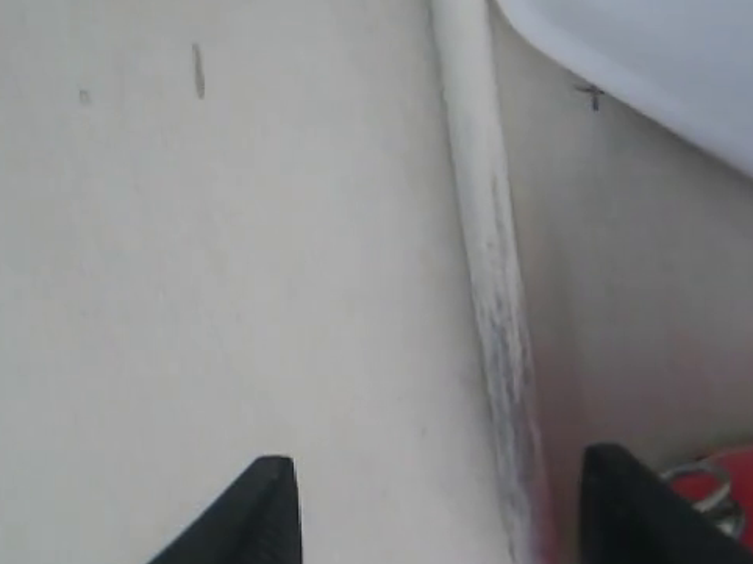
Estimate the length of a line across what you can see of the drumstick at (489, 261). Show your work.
Actual size ≈ 1.4 cm
Opposite edges: (468, 264), (517, 258)
Apparent size = √((517 - 468)² + (264 - 258)²) = 49 px
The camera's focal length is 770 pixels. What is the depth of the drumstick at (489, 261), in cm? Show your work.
Depth = focal length × actual size / apparent size = 770 × 1.4 / 49 = 22.0 cm
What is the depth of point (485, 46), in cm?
20.7
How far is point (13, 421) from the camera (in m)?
0.231
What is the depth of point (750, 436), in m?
0.225
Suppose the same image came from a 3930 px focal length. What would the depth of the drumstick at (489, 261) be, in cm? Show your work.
Depth = focal length × actual size / apparent size = 3930 × 1.4 / 49 = 112.3 cm
